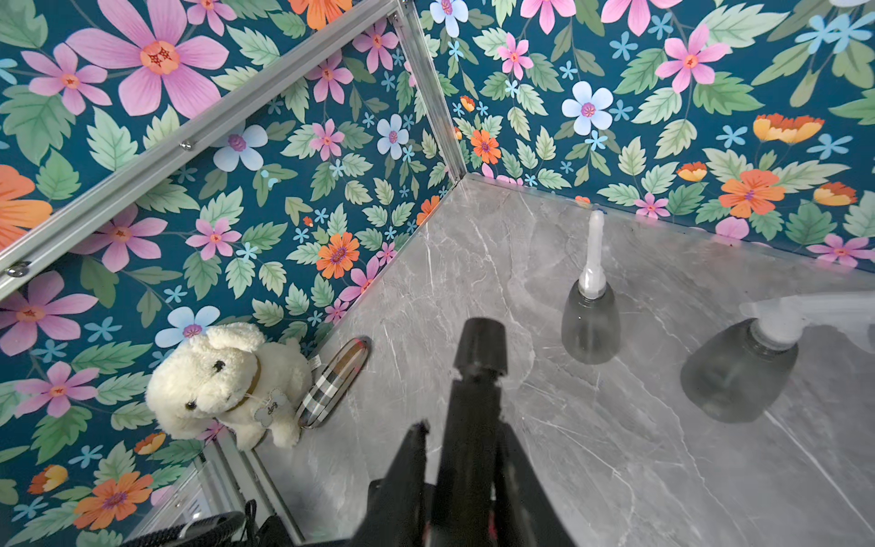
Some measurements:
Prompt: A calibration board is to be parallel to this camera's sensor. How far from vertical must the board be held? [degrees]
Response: 48°

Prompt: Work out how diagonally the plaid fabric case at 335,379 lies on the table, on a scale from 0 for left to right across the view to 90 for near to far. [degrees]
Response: 53°

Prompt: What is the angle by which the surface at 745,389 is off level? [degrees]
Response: 83°

